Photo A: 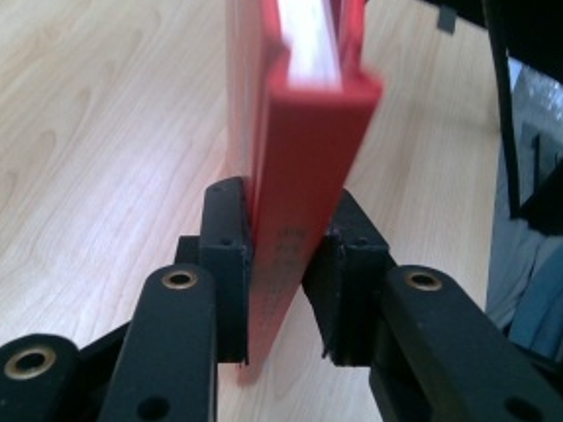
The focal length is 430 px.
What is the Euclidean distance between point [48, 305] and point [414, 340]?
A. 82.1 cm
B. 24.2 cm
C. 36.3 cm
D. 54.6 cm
B
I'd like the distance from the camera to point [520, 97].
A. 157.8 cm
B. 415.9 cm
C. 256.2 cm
A
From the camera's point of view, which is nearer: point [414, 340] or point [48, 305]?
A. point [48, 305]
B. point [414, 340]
B
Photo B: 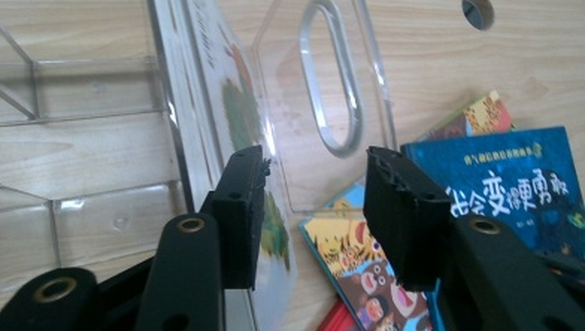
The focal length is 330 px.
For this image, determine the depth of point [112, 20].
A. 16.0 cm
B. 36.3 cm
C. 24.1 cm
C
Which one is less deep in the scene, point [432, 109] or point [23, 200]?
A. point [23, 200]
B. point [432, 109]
A
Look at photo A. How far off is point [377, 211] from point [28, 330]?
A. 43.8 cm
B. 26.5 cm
B
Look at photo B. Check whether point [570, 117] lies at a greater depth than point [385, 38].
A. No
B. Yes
B
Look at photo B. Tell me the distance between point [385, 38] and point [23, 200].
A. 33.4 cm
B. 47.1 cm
A
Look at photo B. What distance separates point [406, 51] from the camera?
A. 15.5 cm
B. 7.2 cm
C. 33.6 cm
C
